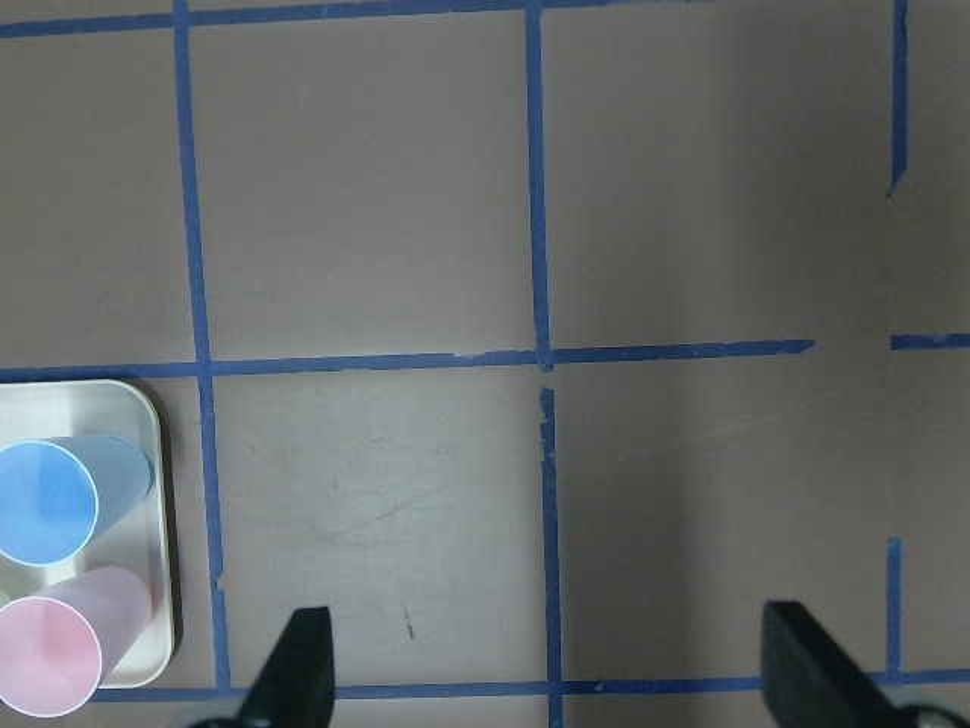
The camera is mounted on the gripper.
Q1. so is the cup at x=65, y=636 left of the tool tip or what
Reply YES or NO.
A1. YES

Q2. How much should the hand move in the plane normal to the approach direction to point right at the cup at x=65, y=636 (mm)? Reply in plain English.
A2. The alignment correction needed for the cup at x=65, y=636 in the gripper's frame is 294 millimeters to the left and 154 millimeters down.

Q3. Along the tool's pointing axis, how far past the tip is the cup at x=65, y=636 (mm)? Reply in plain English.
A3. The remaining forward travel before the fingers are even with the cup at x=65, y=636 is 284 millimeters.

